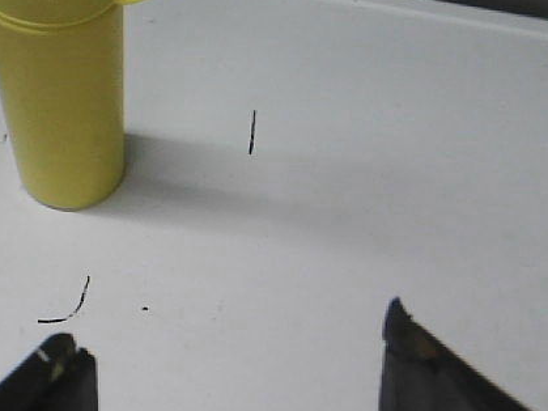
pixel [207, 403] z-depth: 33 centimetres
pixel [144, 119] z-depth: 42 centimetres
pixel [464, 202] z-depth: 44 centimetres
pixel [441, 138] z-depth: 46 centimetres
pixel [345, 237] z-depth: 40 centimetres
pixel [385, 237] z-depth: 41 centimetres
